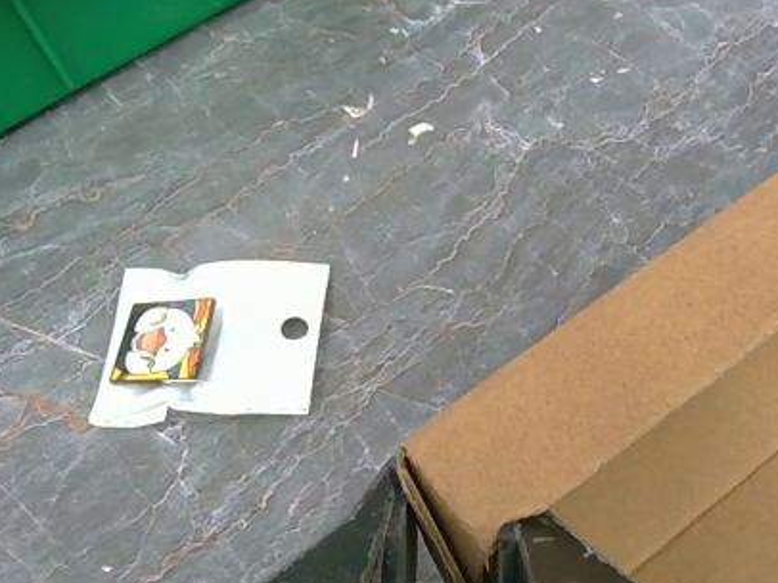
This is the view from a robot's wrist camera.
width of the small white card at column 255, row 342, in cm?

roughly 6.2 cm

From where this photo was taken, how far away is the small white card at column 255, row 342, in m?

roughly 0.213 m

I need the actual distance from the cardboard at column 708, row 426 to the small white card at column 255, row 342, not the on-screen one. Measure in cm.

roughly 12.6 cm

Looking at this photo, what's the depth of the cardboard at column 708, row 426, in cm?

roughly 19.6 cm

